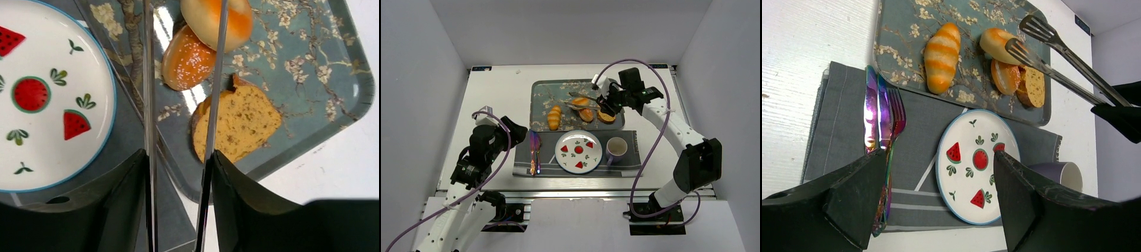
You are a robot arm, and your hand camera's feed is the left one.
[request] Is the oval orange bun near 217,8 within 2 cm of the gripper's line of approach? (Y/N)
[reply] N
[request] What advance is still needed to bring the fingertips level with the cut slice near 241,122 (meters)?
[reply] 0.114 m
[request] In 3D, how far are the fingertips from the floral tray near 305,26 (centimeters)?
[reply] 28.9 cm
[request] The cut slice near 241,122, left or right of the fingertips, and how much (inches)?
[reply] 2.7 in to the right
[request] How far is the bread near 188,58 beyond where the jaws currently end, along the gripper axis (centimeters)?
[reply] 13.9 cm
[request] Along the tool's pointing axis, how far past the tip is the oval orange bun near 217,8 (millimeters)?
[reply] 156 mm
